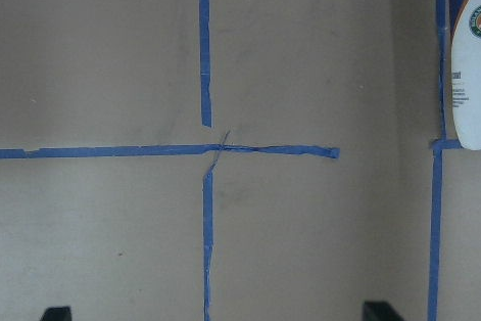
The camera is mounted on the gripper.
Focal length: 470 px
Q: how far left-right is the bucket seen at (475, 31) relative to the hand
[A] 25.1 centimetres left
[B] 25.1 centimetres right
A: B
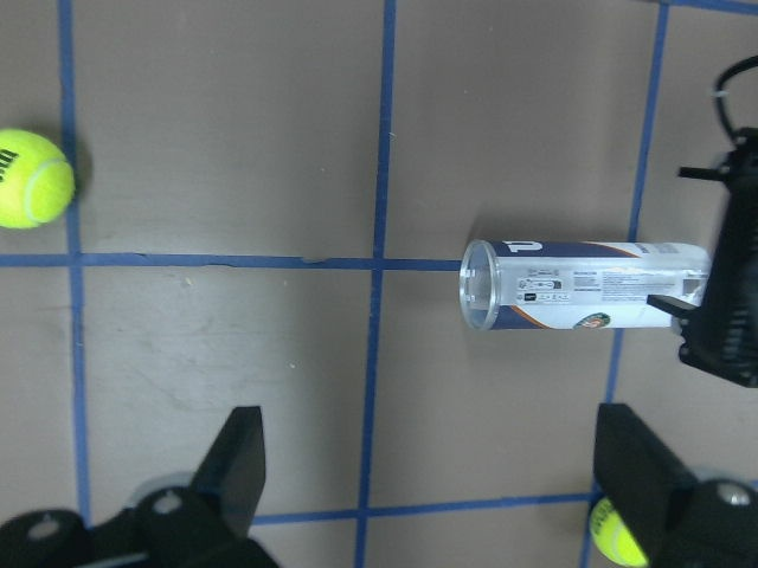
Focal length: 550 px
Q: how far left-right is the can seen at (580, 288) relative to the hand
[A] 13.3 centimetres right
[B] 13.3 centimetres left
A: A
